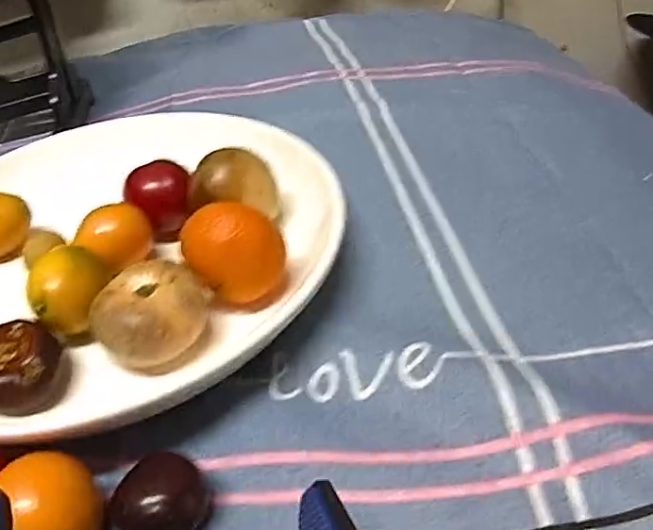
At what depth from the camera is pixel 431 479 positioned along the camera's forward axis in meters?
0.176

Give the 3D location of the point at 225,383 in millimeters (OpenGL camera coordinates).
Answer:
(-38, -44, -211)

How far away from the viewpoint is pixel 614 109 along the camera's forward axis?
15.45 inches

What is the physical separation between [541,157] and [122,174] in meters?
0.250

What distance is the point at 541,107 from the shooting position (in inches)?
14.67

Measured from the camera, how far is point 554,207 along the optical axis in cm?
28.4

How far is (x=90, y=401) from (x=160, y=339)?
38 mm

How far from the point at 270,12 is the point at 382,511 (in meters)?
1.010

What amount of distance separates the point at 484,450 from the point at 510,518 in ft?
0.083

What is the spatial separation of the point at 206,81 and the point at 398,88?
0.512 feet

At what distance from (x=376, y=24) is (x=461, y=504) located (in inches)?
18.32

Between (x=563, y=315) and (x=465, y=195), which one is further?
(x=465, y=195)

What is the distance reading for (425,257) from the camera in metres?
0.263

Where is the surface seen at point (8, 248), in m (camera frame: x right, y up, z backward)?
(-0.166, 0.012, -0.274)

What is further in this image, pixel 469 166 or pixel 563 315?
pixel 469 166

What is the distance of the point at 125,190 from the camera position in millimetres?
271

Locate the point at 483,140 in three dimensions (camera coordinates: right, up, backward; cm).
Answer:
(9.8, 7.6, -33.9)

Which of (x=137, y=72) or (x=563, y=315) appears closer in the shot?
(x=563, y=315)

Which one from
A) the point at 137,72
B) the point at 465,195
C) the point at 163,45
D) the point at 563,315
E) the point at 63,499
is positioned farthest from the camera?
the point at 163,45

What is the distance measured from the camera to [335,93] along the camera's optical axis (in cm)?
40.1

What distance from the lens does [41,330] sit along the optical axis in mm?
203

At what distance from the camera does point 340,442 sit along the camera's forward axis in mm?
189

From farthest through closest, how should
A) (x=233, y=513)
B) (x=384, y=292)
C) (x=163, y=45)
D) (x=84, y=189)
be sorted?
1. (x=163, y=45)
2. (x=84, y=189)
3. (x=384, y=292)
4. (x=233, y=513)
